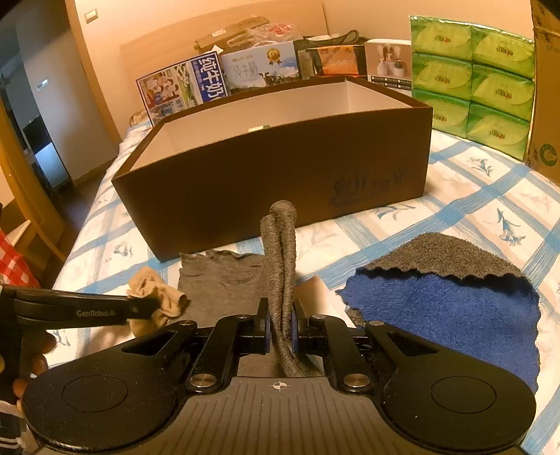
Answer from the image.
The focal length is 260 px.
How far is the surface at (260, 34) from me, looking through this camera?
(1) 96.4 cm
(2) 64.9 cm
(3) 143.1 cm
(1) 96.4 cm
Which is at less depth: the surface at (148, 199) or the surface at (97, 247)?
(1) the surface at (148, 199)
(2) the surface at (97, 247)
(1) the surface at (148, 199)
Depth-wise, the surface at (356, 26) or the open brown cardboard box at (273, 185): which comes first?
(1) the open brown cardboard box at (273, 185)
(2) the surface at (356, 26)
(1) the open brown cardboard box at (273, 185)
What's the distance to the surface at (135, 161) from the camera position?
(1) 107.5 cm
(2) 13.9 cm
(3) 27.4 cm
(4) 54.3 cm
(3) 27.4 cm
the surface at (502, 282) or the surface at (333, 324) nearer to camera
(1) the surface at (502, 282)
(2) the surface at (333, 324)
(2) the surface at (333, 324)
How far would I have to move to get from the open brown cardboard box at (273, 185) to the surface at (148, 199) in a straight line?
(1) 23.6 cm
(2) 12.7 cm
(2) 12.7 cm
